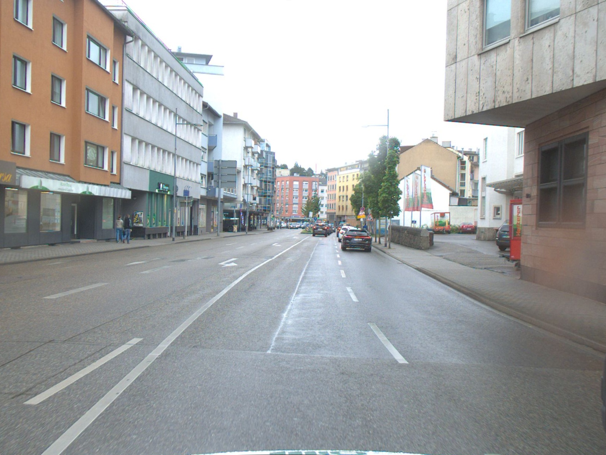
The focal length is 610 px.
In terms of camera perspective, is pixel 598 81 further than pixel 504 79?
No

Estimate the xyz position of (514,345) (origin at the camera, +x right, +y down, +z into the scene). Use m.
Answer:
(3.04, 1.61, 8.89)

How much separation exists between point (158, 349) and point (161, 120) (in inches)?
1714

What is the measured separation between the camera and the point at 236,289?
46.8ft

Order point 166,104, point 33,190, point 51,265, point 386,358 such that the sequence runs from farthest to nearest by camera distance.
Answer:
point 166,104
point 33,190
point 51,265
point 386,358

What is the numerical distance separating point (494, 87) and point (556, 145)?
2.27 m

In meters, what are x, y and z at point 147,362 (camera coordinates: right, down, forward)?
(-1.75, 1.45, 6.85)

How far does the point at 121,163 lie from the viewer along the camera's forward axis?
130ft

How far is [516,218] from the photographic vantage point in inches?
923

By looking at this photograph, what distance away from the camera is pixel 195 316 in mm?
10136

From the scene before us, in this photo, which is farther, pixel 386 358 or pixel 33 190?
pixel 33 190

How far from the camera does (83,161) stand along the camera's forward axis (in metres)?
32.3

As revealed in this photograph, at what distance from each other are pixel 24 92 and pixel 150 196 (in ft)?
68.2

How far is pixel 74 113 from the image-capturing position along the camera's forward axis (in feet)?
105

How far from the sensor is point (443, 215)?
79953 millimetres

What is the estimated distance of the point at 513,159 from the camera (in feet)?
190

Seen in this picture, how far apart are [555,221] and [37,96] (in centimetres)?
2312

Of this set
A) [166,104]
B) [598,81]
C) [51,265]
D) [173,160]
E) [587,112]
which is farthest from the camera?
[173,160]

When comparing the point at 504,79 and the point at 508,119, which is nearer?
the point at 504,79

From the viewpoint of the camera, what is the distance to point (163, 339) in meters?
8.24

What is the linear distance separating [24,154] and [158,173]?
20.2 metres

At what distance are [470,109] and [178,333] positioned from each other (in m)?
11.9

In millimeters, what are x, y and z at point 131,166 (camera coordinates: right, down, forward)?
(-11727, -3970, 41413)
